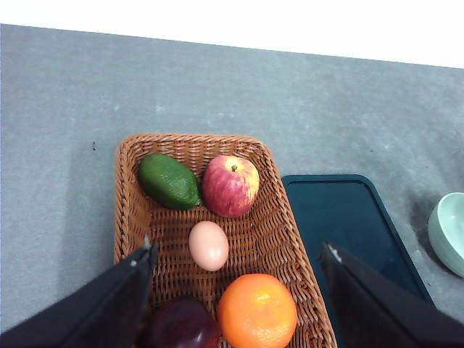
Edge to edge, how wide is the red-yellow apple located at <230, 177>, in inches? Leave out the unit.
2.6
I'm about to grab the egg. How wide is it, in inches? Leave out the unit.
1.7
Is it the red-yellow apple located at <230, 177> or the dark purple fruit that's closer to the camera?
dark purple fruit
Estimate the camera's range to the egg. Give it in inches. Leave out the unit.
14.1
